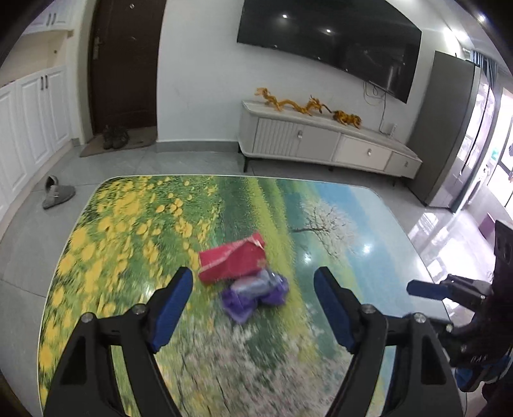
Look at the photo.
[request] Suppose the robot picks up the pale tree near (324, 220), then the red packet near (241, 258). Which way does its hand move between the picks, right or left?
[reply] left
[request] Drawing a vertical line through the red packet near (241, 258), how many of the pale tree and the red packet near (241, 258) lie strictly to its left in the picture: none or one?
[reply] none
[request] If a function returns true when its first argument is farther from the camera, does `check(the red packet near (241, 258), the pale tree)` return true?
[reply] no
